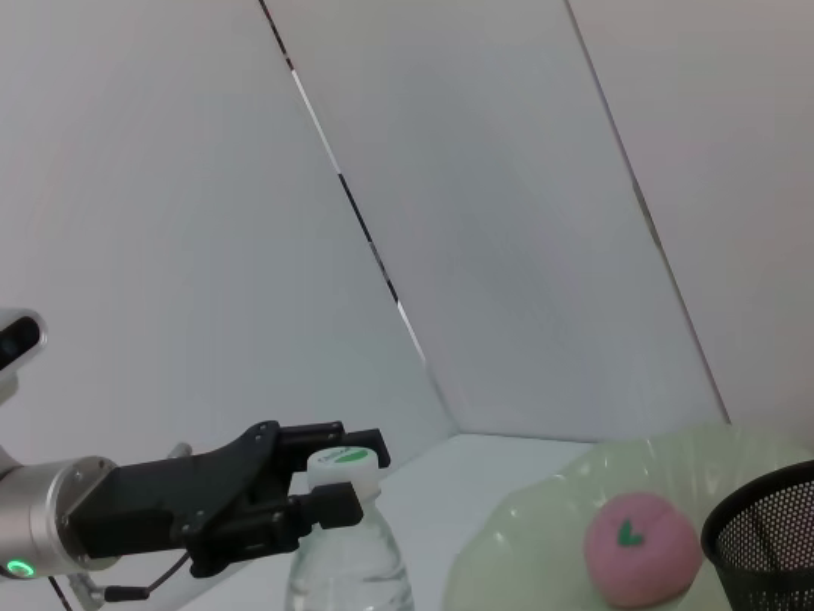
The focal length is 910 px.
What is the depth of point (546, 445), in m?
0.856
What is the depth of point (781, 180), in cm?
54.1
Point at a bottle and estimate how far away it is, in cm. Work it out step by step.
Position in the image: (351, 604)
Edges: (294, 560), (401, 560)
Size in the image = 401 − 294 = 107 px
Actual size ≈ 4.9 cm
Distance = focal length × actual size ÷ size in the image = 910 × 4.9 ÷ 107 = 41.7 cm
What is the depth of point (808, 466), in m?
0.382
